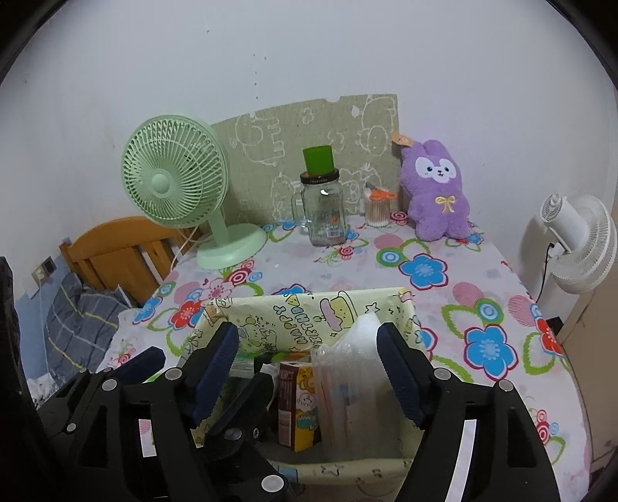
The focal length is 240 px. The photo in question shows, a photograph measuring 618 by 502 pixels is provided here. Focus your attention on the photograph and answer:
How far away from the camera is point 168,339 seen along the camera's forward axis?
321 mm

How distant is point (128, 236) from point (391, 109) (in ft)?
2.80

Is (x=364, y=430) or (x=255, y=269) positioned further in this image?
(x=255, y=269)

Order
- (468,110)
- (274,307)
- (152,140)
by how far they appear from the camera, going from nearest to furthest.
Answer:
1. (274,307)
2. (152,140)
3. (468,110)

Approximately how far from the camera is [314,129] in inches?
18.16

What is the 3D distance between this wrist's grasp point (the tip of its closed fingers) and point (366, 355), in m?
0.07

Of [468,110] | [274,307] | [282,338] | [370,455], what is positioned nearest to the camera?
[370,455]

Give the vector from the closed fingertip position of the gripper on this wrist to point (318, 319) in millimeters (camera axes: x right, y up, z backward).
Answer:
(9, -16, -93)

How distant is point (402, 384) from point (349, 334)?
0.12m

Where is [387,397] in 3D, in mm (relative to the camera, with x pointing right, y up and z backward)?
(61, -100, -151)

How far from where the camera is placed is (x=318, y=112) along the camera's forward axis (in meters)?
0.44

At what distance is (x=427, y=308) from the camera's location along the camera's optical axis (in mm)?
289

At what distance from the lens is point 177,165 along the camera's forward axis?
0.31 m

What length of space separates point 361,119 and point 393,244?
10.91 inches

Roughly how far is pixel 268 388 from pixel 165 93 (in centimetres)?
67.0

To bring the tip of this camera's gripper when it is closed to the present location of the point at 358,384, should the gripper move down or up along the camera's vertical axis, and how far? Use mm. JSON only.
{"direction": "down", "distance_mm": 52}

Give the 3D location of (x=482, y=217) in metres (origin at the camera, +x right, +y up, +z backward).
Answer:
(0.482, 0.128, -0.515)

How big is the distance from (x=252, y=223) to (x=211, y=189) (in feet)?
0.85

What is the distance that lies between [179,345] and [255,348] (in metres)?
0.15

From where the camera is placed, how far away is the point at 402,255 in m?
0.40

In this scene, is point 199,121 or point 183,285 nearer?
point 199,121

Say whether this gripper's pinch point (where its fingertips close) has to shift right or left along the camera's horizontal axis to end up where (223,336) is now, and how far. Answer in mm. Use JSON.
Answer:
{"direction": "left", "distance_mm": 39}

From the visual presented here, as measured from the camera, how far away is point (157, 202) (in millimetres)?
341

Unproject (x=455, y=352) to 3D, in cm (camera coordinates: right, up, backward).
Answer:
(17.3, -10.3, -22.5)

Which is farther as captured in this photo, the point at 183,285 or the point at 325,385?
the point at 183,285

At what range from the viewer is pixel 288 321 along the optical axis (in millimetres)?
225

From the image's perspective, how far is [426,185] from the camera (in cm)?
39.5
